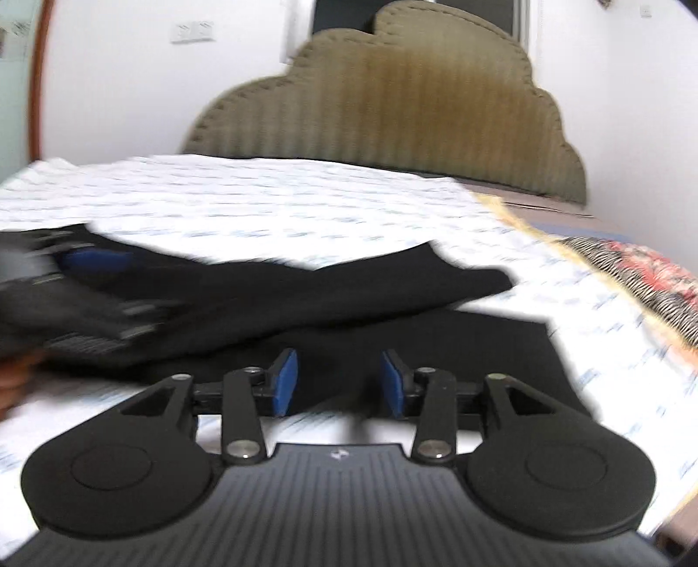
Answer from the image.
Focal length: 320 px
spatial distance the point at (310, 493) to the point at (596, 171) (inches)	88.5
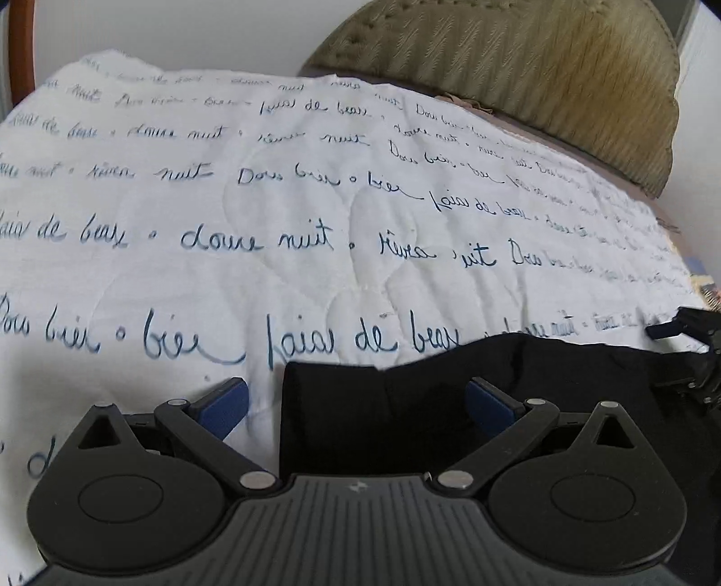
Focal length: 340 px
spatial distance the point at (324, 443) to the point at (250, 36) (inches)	32.2
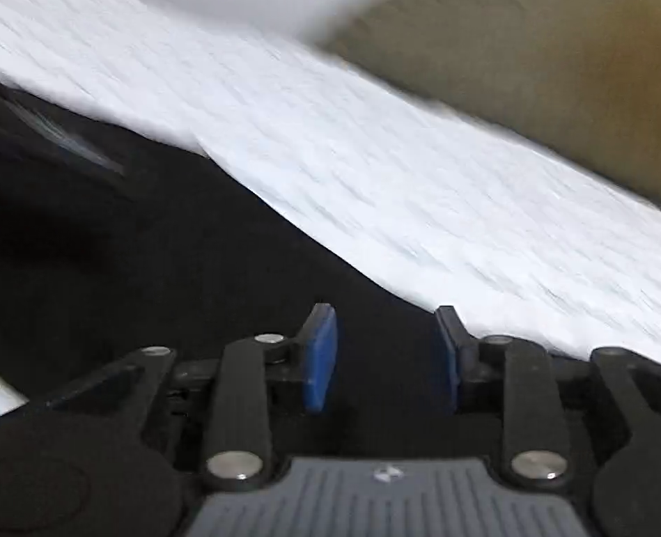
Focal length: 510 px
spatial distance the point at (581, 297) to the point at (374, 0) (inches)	37.4
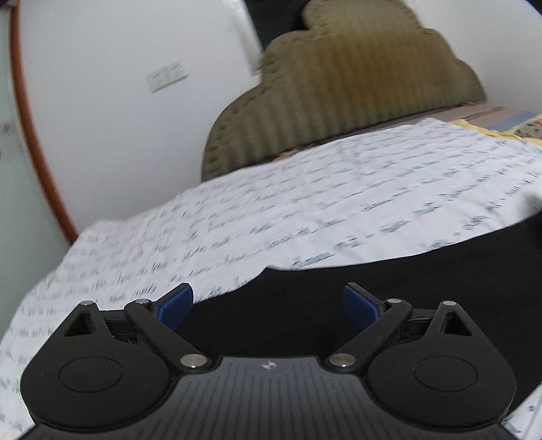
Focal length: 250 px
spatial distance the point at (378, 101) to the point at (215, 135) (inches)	33.0
